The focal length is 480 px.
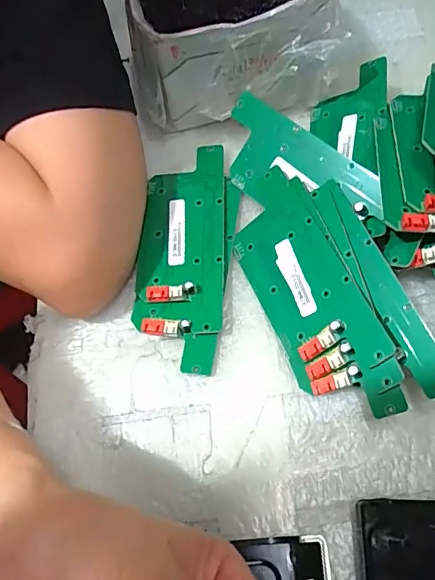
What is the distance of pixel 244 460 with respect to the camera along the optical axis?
0.258m

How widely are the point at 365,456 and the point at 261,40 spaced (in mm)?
257

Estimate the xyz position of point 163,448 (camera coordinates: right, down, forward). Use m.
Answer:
(-0.030, 0.088, 0.265)

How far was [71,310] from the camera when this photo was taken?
0.286 m

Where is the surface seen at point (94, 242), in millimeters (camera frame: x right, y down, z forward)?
(-71, -27, 283)

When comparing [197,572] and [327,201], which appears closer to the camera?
[197,572]

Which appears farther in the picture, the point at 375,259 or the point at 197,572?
the point at 375,259

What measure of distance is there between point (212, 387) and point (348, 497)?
94 millimetres

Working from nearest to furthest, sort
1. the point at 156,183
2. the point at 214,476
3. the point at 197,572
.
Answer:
the point at 197,572
the point at 214,476
the point at 156,183

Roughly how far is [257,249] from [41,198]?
0.415ft

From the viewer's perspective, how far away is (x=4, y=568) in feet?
0.544

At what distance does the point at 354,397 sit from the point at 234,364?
71mm

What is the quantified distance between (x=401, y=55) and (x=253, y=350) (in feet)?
0.870

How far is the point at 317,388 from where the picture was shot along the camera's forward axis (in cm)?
26.2

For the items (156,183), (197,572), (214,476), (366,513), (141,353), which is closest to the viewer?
(197,572)

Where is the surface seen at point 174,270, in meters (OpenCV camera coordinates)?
(-0.027, -0.012, 0.305)

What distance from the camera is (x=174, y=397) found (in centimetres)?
27.6

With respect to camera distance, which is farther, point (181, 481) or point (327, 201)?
point (327, 201)

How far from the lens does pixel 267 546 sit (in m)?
0.236

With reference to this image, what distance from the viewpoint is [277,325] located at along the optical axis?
0.921ft

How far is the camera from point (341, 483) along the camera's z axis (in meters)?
0.250

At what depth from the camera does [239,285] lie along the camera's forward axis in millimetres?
302

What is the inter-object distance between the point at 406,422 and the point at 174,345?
0.456ft
